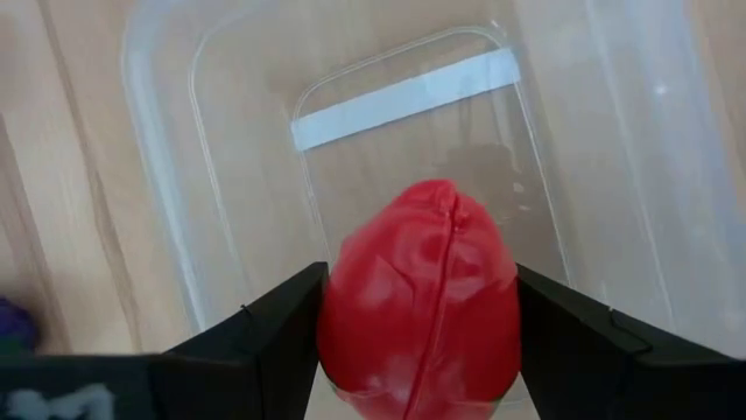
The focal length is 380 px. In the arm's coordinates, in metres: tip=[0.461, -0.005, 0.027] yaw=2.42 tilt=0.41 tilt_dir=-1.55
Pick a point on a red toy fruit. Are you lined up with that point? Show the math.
Red toy fruit: at (421, 298)
Spot straight below the gripper: (411, 275)
Error right in the image ≈ 0.009 m
Error up in the image ≈ 0.004 m
Image right, in the arm's axes = (cos(yaw), sin(yaw)) = (cos(2.42), sin(2.42)) = (-0.751, 0.661)
Image up, in the arm's axes = (-sin(yaw), cos(yaw)) = (-0.661, -0.751)
Move = error right * image right + error up * image up = 0.009 * (-0.751, 0.661) + 0.004 * (-0.661, -0.751) = (-0.009, 0.003) m
New position = tip + move = (0.461, -0.005) + (-0.009, 0.003) = (0.452, -0.002) m
Distance to move = sqrt((-0.009)^2 + 0.003^2) = 0.009 m
Lined up (within 0.02 m)? 0.009 < 0.02, so yes
